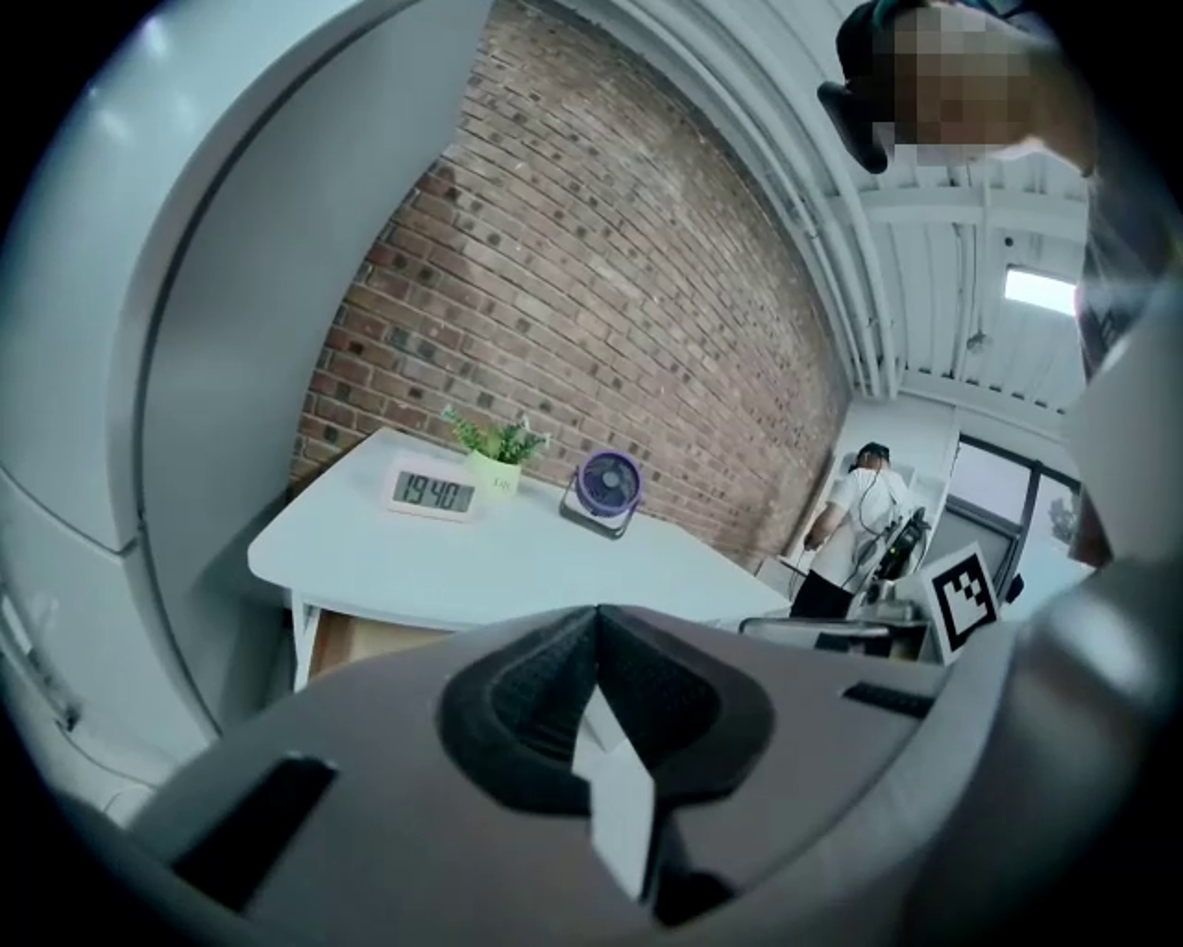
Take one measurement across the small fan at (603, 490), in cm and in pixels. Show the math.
Physical size ≈ 15.5 cm
Endpoints: (574, 475), (637, 507)
Size in pixels = √((637 - 574)² + (507 - 475)²) = 71 px
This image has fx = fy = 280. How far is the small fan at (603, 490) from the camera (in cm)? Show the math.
Distance from the camera = focal length · physical size / size in pixels = 280 · 15.5 / 71 = 61.1 cm
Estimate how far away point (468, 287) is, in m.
0.603
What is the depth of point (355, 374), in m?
0.542
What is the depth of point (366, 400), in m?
0.575
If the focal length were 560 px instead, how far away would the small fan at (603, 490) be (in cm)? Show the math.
Distance from the camera = focal length · physical size / size in pixels = 560 · 15.5 / 71 = 122.3 cm
